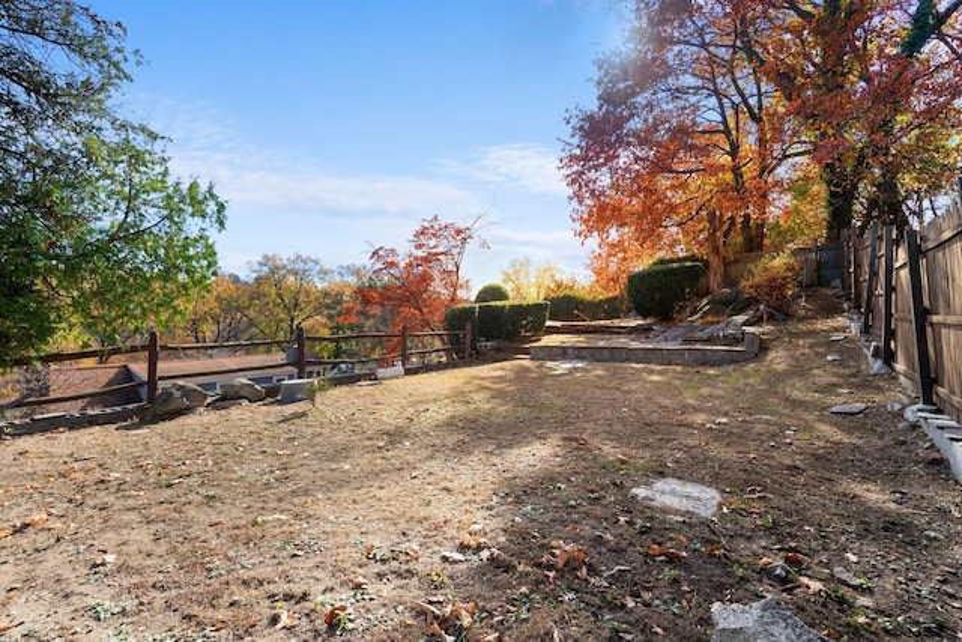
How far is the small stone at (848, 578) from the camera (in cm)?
220.7
